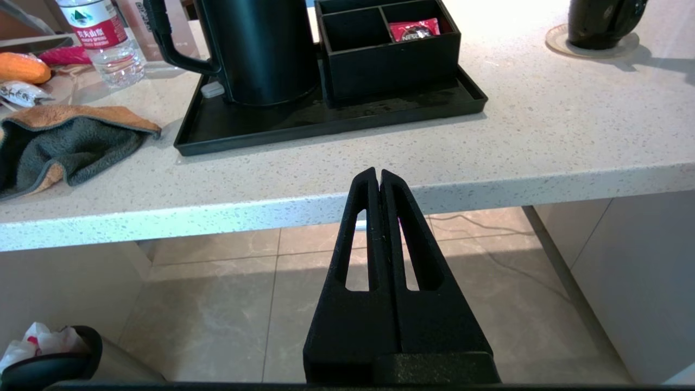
### The surface at [503, 245] and the surface at [624, 116]: which one is nearer to the camera?
the surface at [624, 116]

### How far does the surface at [331, 191] lie from the point of view of this shot?
0.337 meters

### Estimate the distance between the camera and the surface at [243, 357].
1.115 meters

### camera to the surface at [235, 100] distance pls
0.463 meters

### In three-dimensional space, how far apart are the surface at [182, 218] and the surface at [624, 116]?
0.480 meters

### Q: distance between the surface at [331, 191] and the surface at [81, 227]?
0.254 meters

### What's the as-the-crow-flies distance from the surface at [243, 357] to the surface at [503, 245]?
0.980 meters

